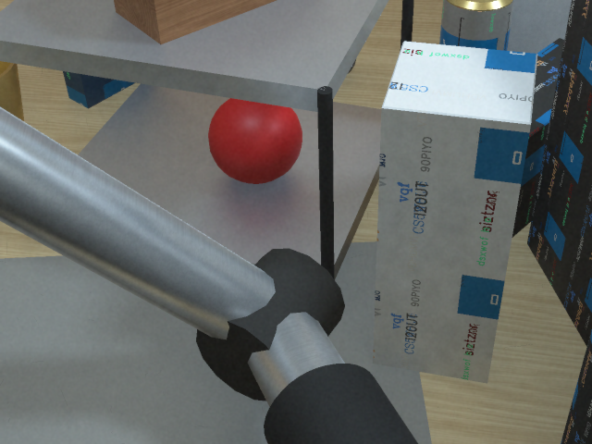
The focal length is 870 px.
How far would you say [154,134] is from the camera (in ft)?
2.416

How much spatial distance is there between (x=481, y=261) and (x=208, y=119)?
0.341 meters

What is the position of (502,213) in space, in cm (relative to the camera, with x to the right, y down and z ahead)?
(10.8, -0.5, 45.6)

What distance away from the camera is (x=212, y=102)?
77.1 cm

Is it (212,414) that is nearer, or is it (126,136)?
(212,414)

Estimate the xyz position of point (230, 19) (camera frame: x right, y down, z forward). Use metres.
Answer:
(-0.042, -0.131, 0.568)

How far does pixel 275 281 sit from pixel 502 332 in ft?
0.578

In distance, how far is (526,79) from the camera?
0.447m

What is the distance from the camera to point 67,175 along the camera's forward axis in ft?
1.359

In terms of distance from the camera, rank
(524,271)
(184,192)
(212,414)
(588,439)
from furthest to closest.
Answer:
1. (184,192)
2. (524,271)
3. (212,414)
4. (588,439)

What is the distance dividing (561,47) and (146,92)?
0.358 m

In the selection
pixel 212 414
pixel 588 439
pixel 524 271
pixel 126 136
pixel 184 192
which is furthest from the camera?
pixel 126 136

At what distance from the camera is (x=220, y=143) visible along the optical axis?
0.645 m

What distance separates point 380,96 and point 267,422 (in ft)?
1.420

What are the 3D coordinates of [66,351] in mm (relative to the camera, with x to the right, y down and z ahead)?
(-151, 86, 576)

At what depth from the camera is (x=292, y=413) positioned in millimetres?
420

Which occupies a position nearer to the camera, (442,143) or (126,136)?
(442,143)

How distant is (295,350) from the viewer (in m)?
0.456

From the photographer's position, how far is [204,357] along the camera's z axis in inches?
19.86

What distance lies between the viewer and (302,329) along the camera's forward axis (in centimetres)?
46.9

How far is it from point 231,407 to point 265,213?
0.551ft

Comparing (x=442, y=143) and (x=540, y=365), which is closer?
(x=442, y=143)

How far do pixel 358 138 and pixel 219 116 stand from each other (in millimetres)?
130
